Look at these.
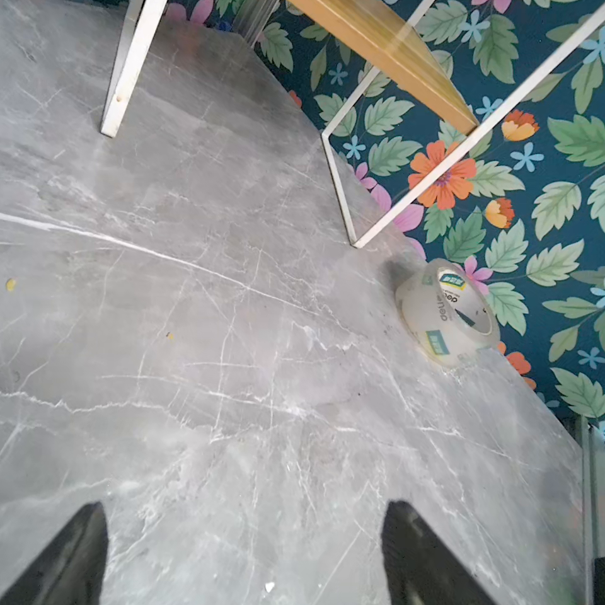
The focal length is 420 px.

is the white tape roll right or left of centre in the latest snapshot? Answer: Right.
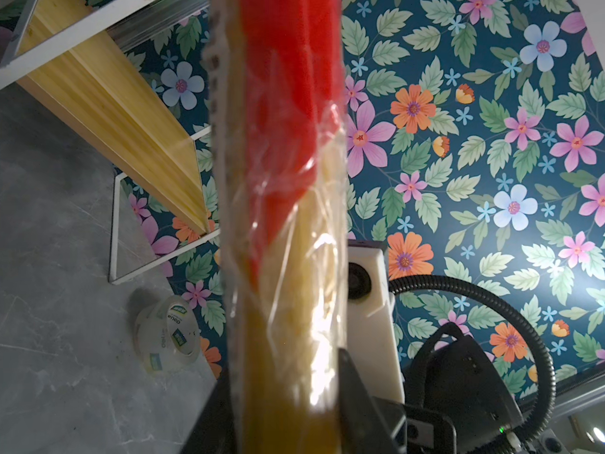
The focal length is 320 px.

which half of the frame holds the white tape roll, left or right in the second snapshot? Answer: Left.
